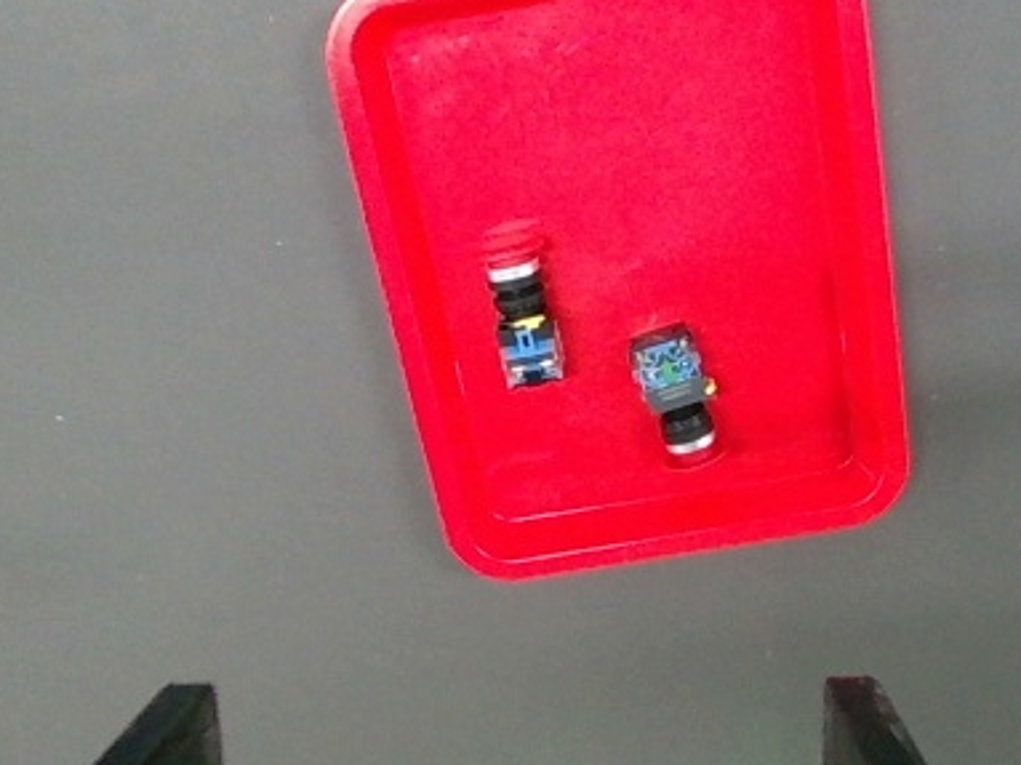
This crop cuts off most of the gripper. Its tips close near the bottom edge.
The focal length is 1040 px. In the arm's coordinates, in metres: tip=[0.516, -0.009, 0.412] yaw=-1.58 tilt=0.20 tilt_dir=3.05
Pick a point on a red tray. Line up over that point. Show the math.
Red tray: at (638, 107)
Where the gripper would land: (583, 256)
Gap right in the image ≈ 0.030 m
Gap up in the image ≈ 0.079 m
Image right, in the arm's axes = (cos(yaw), sin(yaw)) = (cos(-1.58), sin(-1.58)) = (-0.009, -1.000)
Image up, in the arm's axes = (-sin(yaw), cos(yaw)) = (1.000, -0.009)
Move = gap right × image right + gap up × image up = 0.030 × (-0.009, -1.000) + 0.079 × (1.000, -0.009) = (0.079, -0.031) m
Target = tip + move = (0.516, -0.009) + (0.079, -0.031) = (0.595, -0.040) m
Length of the move = √(0.079² + (-0.031)²) = 0.085 m
Lined up before the move (within 0.02 m)? 0.085 ≥ 0.02, so no
